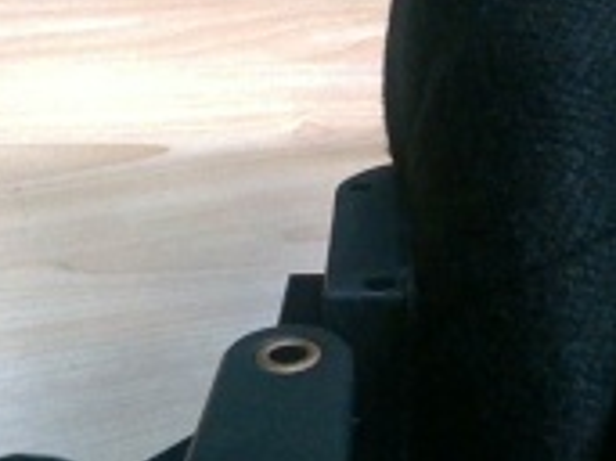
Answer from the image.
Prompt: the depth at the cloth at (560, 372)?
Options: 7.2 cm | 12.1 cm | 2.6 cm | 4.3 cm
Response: 7.2 cm

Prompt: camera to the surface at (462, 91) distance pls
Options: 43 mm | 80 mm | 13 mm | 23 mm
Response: 80 mm

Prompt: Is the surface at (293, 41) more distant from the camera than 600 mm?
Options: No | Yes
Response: No

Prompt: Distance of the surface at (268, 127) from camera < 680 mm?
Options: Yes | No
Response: Yes

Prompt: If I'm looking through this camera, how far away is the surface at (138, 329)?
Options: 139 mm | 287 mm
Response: 287 mm

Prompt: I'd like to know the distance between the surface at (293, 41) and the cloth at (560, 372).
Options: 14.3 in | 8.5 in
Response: 14.3 in

